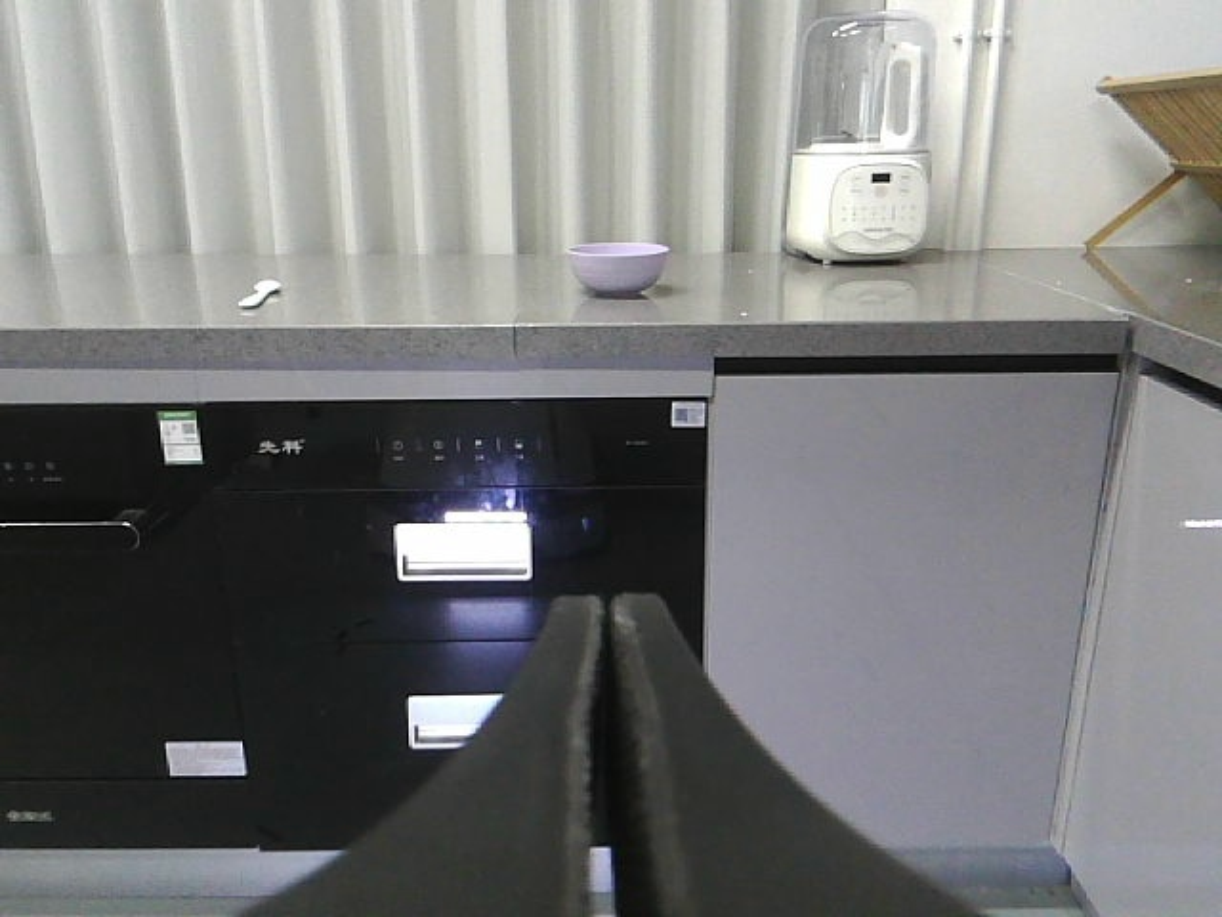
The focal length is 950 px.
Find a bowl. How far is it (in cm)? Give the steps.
Position in the image: (613, 268)
Opposite edges: (571, 269), (663, 269)
Size in pixels = 663 − 571 = 92 px
True size ≈ 11.9 cm
Depth = focal length × true size / size in pixels = 950 × 11.9 / 92 = 122.9 cm
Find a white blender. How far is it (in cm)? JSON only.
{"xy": [860, 161], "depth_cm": 139.8}
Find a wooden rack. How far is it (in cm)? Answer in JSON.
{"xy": [1173, 106], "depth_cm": 139.1}
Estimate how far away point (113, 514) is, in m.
1.124
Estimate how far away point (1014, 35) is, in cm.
153.1
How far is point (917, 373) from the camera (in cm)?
107.4
